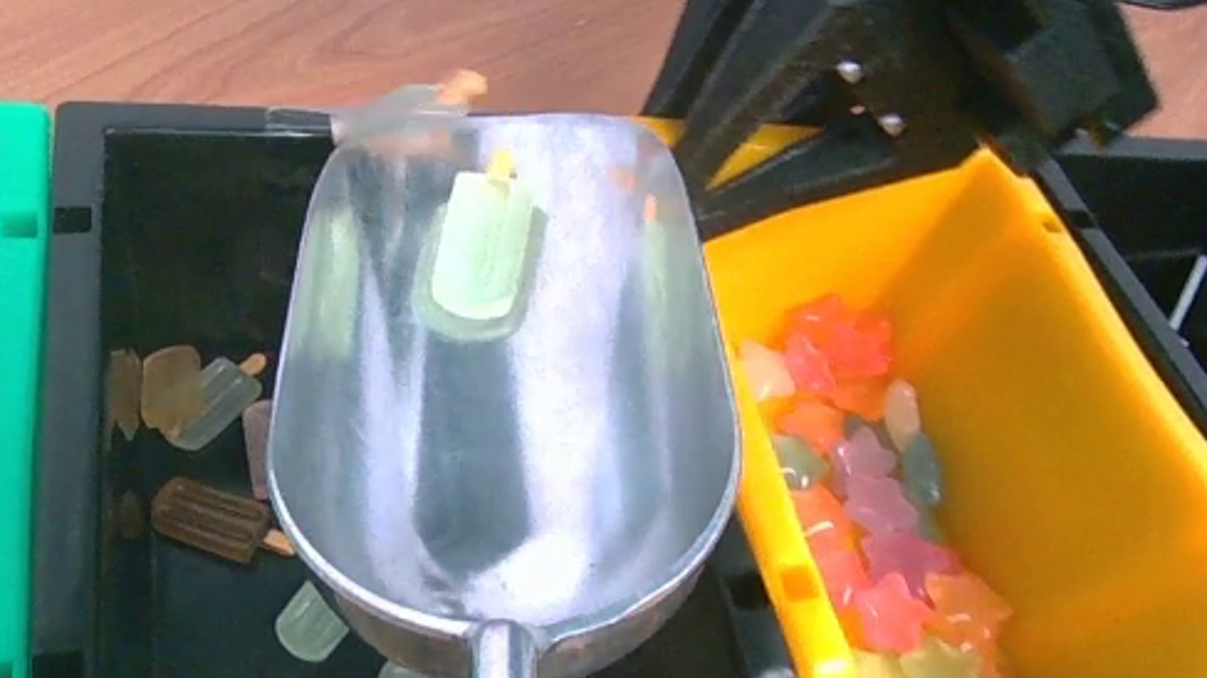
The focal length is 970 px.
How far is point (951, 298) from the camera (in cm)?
27.4
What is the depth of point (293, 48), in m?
0.348
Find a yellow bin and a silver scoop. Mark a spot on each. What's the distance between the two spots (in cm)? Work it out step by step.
Yellow bin: at (1141, 570), depth ≈ 21.9 cm
Silver scoop: at (503, 429), depth ≈ 11.6 cm
Difference in the image plane ≈ 15.0 cm
Depth difference = 21.9 − 11.6 = 10.3 cm
Total distance = √(difference in the image plane² + depth difference²) = √(15.0² + 10.3²) = 18.2 cm
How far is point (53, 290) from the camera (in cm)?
17.7
